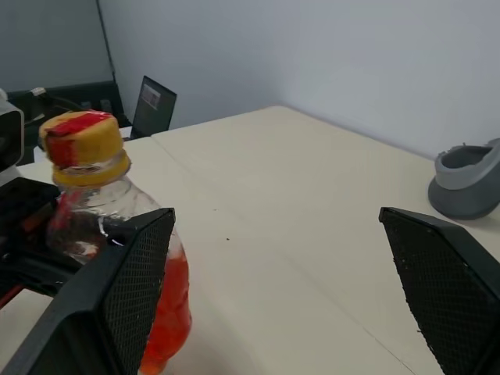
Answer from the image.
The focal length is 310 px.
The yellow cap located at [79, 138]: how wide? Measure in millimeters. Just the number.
28
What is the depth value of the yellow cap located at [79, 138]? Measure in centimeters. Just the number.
11.5
